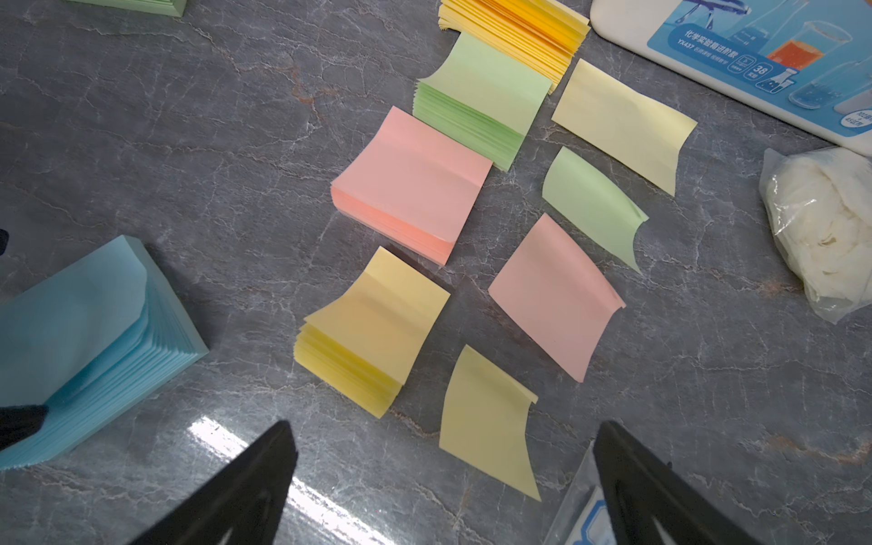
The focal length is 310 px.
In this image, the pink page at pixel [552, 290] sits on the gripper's right.
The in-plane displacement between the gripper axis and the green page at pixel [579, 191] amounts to 96mm right and 33mm up.
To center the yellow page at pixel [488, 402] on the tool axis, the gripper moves 26mm right and 64mm down.
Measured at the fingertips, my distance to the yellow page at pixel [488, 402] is 97mm.
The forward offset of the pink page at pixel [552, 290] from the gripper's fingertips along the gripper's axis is 109mm.
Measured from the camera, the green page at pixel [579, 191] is 221mm away.
